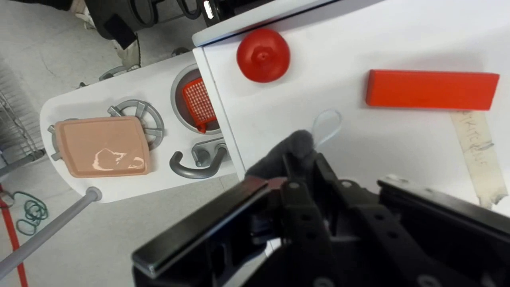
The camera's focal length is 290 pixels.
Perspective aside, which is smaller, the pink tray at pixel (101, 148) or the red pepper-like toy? red pepper-like toy
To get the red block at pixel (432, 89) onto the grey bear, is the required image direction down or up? down
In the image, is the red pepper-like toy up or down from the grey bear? up
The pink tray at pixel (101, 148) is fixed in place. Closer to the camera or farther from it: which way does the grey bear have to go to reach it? farther
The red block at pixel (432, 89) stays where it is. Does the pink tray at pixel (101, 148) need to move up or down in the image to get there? up
